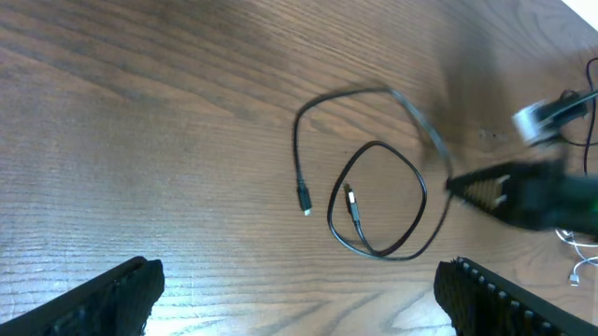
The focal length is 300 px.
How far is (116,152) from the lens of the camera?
227 mm

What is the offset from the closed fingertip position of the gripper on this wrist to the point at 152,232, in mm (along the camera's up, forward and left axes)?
(-18, 146, 117)

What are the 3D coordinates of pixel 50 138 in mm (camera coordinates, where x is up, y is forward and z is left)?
(21, 207, 173)

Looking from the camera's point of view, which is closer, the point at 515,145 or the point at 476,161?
the point at 476,161

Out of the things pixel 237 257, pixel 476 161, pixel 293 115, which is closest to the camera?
pixel 237 257

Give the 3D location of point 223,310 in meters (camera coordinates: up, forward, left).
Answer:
(-0.128, 0.272, 0.069)

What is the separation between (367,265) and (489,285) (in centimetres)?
29.6

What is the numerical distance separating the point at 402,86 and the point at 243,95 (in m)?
0.211

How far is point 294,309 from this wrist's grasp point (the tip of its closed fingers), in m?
0.241

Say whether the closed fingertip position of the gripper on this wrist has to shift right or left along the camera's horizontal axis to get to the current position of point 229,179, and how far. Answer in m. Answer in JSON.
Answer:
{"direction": "left", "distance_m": 0.063}

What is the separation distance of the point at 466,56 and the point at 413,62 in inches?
4.80

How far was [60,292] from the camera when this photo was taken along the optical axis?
21.2cm

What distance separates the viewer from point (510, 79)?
0.516 metres

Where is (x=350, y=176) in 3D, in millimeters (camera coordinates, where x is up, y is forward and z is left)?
(-9, 342, -56)

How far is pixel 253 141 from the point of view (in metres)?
0.283

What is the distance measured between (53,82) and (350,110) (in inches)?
10.32

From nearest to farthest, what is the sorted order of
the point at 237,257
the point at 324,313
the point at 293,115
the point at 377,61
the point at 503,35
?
1. the point at 237,257
2. the point at 293,115
3. the point at 324,313
4. the point at 377,61
5. the point at 503,35

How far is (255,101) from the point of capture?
0.283 meters

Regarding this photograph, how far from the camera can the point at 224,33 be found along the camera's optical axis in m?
0.266

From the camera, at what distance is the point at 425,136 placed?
0.406 metres

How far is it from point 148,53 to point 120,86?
3.4cm

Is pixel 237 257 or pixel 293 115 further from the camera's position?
pixel 293 115

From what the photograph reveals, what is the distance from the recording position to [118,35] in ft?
0.740

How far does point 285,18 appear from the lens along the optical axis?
0.296m

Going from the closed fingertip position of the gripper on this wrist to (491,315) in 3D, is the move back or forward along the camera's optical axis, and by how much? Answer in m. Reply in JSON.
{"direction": "back", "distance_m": 0.020}

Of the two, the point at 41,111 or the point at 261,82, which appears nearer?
the point at 41,111

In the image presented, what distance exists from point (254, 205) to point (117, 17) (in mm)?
186
